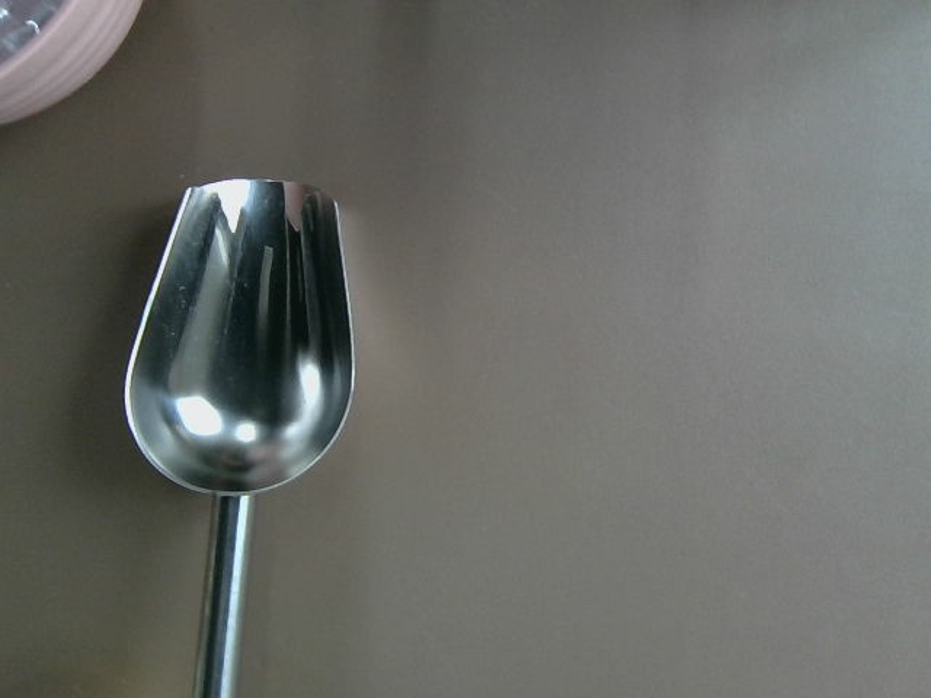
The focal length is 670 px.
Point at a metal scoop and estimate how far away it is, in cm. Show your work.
Pixel: (240, 371)
Edge pixels: (126, 405), (316, 459)
Size in the image = sqrt((316 - 126)**2 + (459 - 405)**2) = 198 px
Actual size ~ 8.5 cm
Depth = focal length * actual size / size in the image = 670 * 8.5 / 198 = 28.8 cm
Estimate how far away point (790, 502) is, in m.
0.342
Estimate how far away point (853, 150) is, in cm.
33.7
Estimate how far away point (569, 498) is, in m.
0.338
